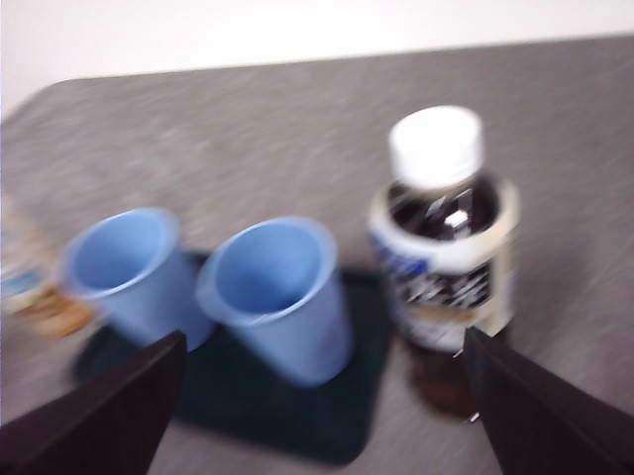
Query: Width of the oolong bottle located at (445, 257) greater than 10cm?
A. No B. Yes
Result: A.
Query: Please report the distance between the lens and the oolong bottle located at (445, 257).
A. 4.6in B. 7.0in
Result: B.
